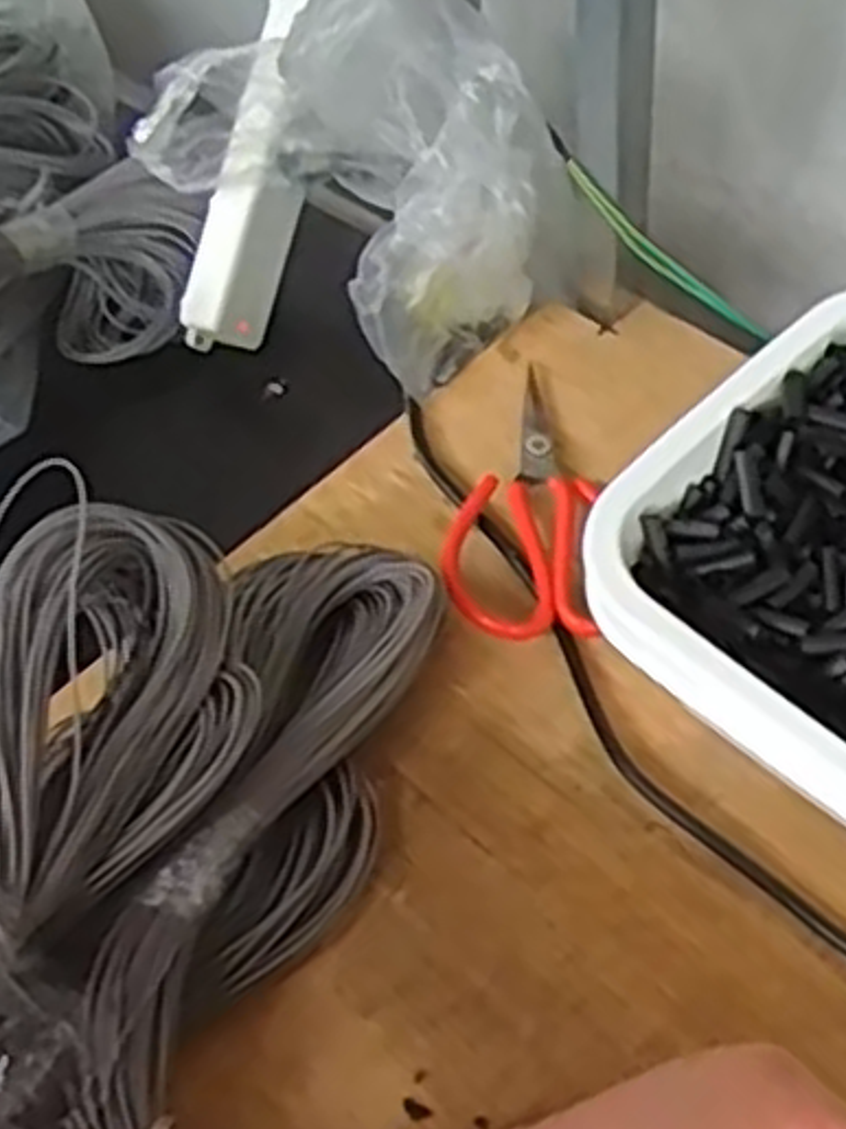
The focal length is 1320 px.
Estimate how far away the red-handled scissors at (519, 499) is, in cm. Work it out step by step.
Edges: (538, 420), (538, 639)
Physical size parallel to the image plane ≈ 9.7 cm
Apparent size = 639 - 420 = 219 px
Depth = focal length * physical size / apparent size = 1320 * 9.7 / 219 = 58.5 cm
